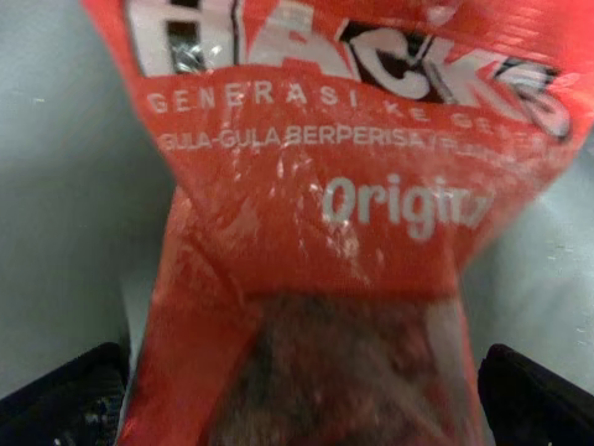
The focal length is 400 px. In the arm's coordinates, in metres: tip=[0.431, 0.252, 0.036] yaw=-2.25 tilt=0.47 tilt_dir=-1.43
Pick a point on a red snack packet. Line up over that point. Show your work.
Red snack packet: pixel (365, 125)
Where the gripper would land: (294, 365)
Gap right in the image ≈ 0.017 m
Gap up in the image ≈ 0.056 m
Image right, in the arm's axes = (cos(yaw), sin(yaw)) = (cos(-2.25), sin(-2.25)) = (-0.628, -0.778)
Image up, in the arm's axes = (-sin(yaw), cos(yaw)) = (0.778, -0.628)
Move = gap right * image right + gap up * image up = 0.017 * (-0.628, -0.778) + 0.056 * (0.778, -0.628) = (0.033, -0.048) m
New position = tip + move = (0.431, 0.252) + (0.033, -0.048) = (0.464, 0.204) m
Length of the move = sqrt(0.033^2 + (-0.048)^2) = 0.058 m
Lined up before the move (within 0.02 m)? 0.058 >= 0.02, so no
